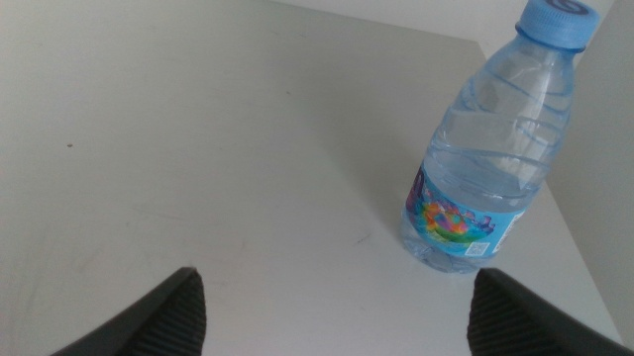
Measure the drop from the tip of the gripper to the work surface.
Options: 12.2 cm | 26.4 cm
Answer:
12.2 cm
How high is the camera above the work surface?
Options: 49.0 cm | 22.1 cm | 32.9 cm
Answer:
22.1 cm
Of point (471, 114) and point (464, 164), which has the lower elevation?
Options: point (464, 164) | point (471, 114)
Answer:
point (464, 164)
